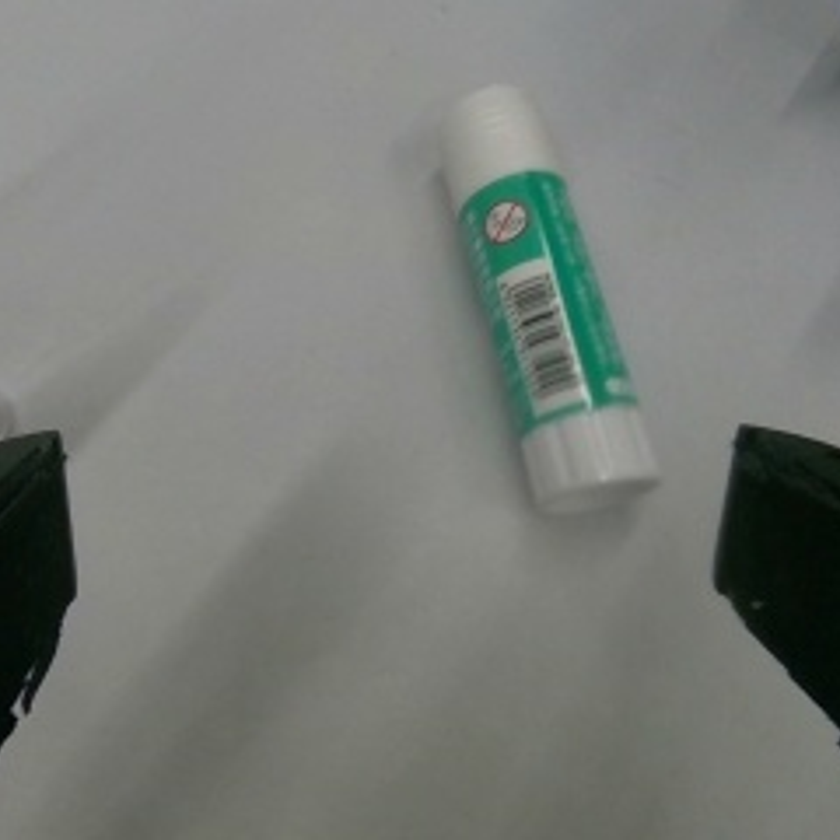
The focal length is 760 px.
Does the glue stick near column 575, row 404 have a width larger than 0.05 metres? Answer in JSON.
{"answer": false}

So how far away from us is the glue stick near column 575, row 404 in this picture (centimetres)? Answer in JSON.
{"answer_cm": 15}

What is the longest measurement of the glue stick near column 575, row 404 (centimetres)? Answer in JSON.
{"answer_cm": 10}

